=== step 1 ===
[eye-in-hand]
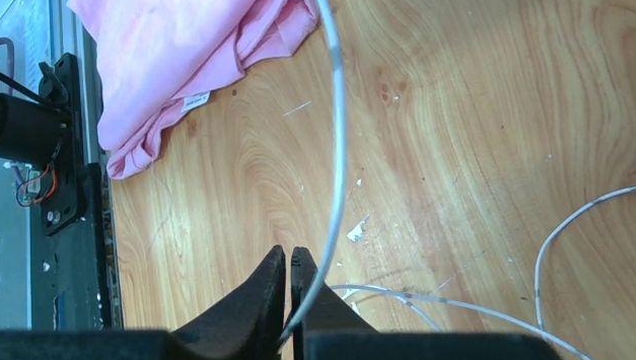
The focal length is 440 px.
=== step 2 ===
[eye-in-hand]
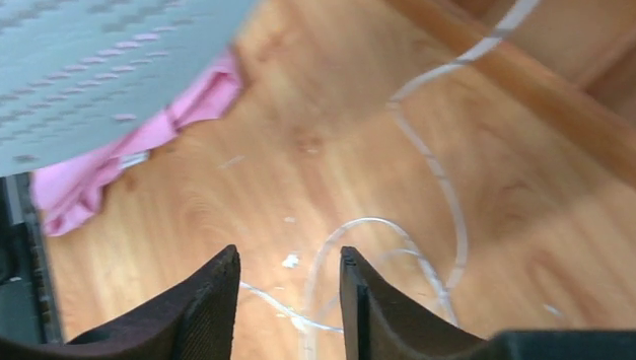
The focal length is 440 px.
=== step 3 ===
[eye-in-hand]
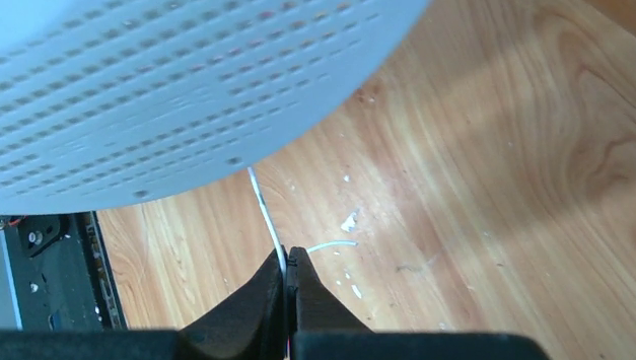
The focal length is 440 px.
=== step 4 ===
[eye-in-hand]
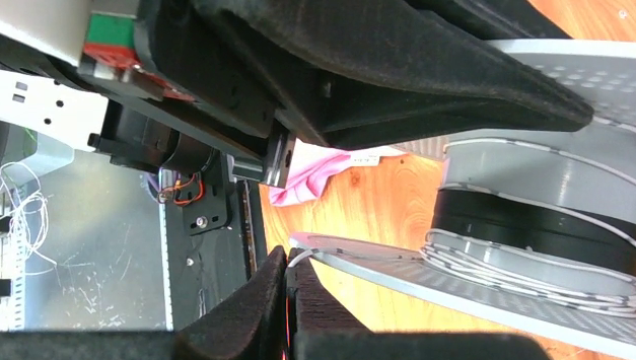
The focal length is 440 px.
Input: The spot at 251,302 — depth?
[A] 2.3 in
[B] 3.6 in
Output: [B] 3.6 in
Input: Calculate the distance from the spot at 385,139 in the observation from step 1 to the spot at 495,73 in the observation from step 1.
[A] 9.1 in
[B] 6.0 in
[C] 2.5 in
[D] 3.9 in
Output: [C] 2.5 in
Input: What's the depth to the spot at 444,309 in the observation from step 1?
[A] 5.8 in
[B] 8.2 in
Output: [B] 8.2 in
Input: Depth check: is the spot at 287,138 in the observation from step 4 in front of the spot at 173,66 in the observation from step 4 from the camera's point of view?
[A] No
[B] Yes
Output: [A] No
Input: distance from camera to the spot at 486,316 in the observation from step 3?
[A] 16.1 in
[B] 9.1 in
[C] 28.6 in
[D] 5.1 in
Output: [B] 9.1 in
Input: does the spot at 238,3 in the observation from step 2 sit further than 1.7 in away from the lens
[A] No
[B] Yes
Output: [B] Yes
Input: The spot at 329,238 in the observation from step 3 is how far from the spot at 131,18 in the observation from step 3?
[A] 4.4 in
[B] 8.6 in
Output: [B] 8.6 in
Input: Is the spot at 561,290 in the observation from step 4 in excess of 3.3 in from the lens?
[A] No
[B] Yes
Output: [B] Yes
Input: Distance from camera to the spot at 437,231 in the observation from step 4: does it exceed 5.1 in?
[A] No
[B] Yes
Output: [B] Yes
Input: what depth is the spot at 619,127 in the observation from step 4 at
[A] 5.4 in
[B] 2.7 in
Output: [A] 5.4 in
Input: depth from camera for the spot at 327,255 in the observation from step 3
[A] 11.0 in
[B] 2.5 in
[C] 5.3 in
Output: [A] 11.0 in
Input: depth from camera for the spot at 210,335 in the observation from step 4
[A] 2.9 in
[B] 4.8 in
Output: [A] 2.9 in
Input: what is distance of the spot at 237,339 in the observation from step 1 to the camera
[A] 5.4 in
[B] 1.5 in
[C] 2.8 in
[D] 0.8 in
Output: [C] 2.8 in
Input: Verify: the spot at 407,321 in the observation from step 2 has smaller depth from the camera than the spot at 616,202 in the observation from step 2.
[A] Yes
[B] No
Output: [A] Yes
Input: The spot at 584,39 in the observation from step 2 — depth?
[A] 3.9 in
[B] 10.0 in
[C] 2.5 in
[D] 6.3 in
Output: [B] 10.0 in
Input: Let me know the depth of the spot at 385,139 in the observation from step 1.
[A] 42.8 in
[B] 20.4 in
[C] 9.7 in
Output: [C] 9.7 in
